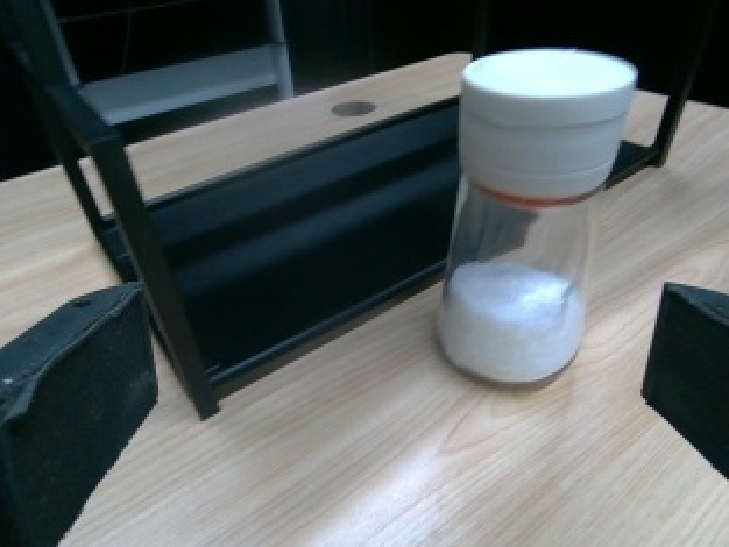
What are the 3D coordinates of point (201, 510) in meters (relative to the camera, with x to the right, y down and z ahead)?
(-0.068, 0.100, 0.209)

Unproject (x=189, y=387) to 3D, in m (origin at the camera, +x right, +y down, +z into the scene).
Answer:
(-0.080, 0.052, 0.229)

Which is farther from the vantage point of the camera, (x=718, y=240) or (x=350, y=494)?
(x=718, y=240)

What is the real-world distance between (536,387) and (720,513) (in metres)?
0.085

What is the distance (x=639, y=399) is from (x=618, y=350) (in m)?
0.031

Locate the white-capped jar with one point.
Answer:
[529, 212]

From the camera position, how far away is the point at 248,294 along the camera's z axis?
11.76 inches

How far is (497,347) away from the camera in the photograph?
233 millimetres

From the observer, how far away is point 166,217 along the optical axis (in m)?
0.375

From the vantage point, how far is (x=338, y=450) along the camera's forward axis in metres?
0.231

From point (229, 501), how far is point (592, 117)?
0.672ft

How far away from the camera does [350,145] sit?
0.468 metres

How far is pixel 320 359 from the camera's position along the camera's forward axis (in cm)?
27.5

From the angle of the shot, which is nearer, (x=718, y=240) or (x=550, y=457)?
(x=550, y=457)

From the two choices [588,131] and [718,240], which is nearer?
[588,131]

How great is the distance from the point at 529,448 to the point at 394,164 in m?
0.269

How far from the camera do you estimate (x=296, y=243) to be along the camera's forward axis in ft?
1.114

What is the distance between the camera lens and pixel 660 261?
31.8cm
